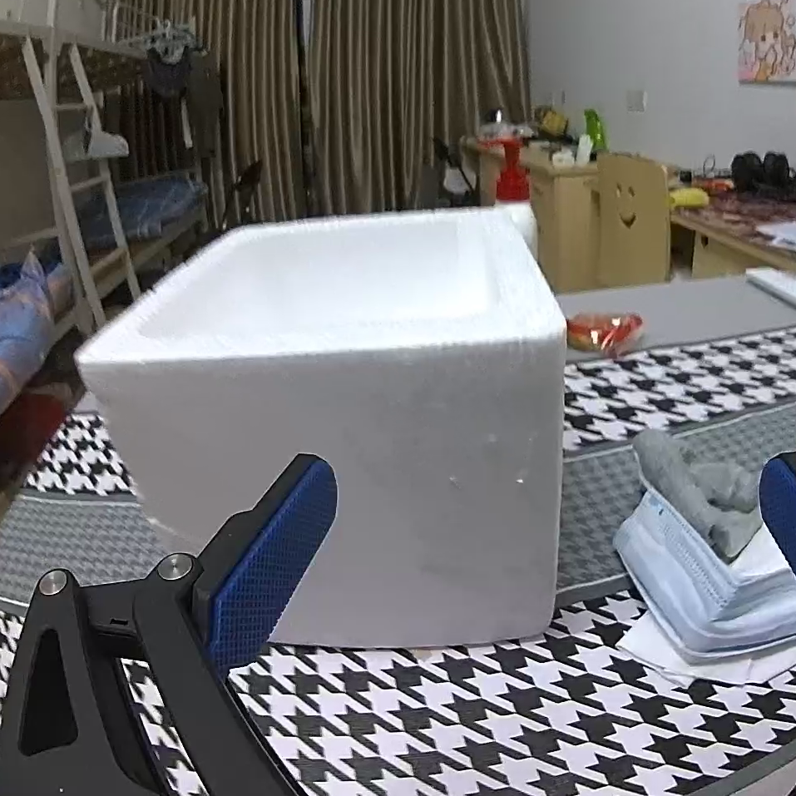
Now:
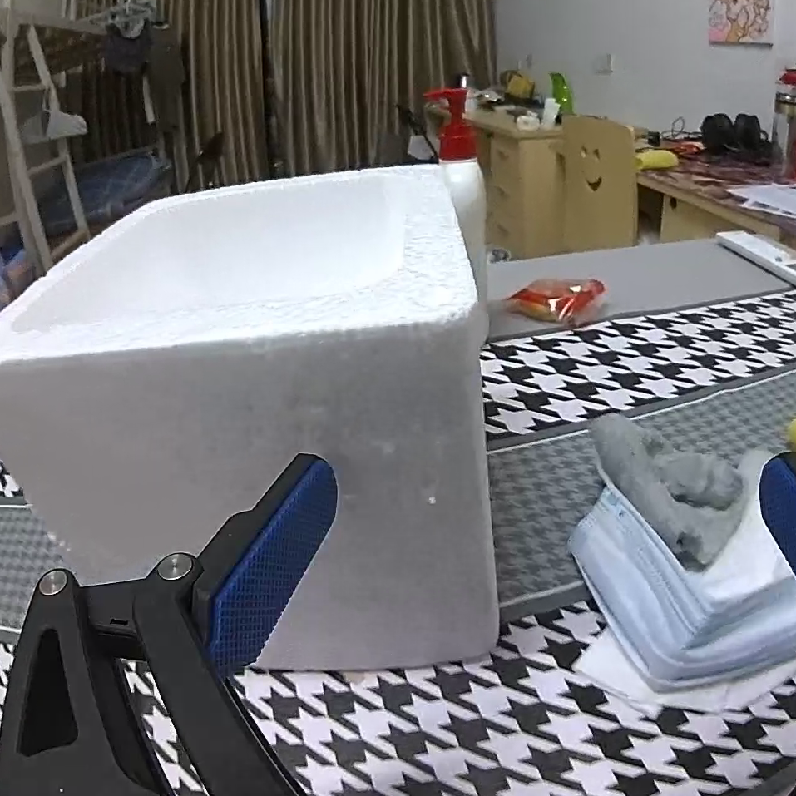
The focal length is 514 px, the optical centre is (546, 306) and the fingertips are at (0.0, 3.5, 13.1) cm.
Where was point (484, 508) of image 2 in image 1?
[557, 492]
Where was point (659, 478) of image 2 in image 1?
[694, 482]
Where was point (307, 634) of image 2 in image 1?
[379, 616]
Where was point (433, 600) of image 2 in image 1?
[504, 584]
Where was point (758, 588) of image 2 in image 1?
[777, 571]
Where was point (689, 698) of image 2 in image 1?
[718, 670]
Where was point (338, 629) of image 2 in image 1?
[412, 610]
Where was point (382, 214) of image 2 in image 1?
[459, 252]
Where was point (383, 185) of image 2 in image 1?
[456, 227]
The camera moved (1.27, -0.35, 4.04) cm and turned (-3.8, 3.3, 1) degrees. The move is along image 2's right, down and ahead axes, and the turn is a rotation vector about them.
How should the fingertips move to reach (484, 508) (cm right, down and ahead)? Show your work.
Match in image 1: (557, 492)
Lens distortion: small
Corrected for the turn = (557, 492) rotated by (3.8, -3.3, -1) degrees = (530, 454)
Disparity in y = 454 - 508 = -54 px
Pixels from centre = 454 - 306 = 148 px
Depth = (focal length * move down - pixels from centre * move ahead) / disparity = (514 * (-0.35) - 148 * 4.04) / (-54) = (-179.9 - 597.92) / (-54) = -777.82 / (-54) = 14.4 cm
Right of the camera ~ -1.9 cm
Down from the camera ~ 6.0 cm
From the fingertips = (right, down, depth) - fingertips = (-1.9, 6.0, 14.4) - (0.0, 3.5, 13.1) = (-1.9, 2.5, 1.3) cm
If I closed now, would that point be between the fingertips? no
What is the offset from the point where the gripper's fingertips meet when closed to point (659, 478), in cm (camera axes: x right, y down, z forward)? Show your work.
Match in image 1: (694, 482)
Lens distortion: too large to triangulate
Depth ~ 20.8 cm
Right of the camera ~ 4.8 cm
Down from the camera ~ 7.3 cm
From the fingertips = (right, down, depth) - fingertips = (4.8, 7.3, 20.8) - (0.0, 3.5, 13.1) = (4.8, 3.8, 7.7) cm
If I closed now, would that point be between the fingertips? no
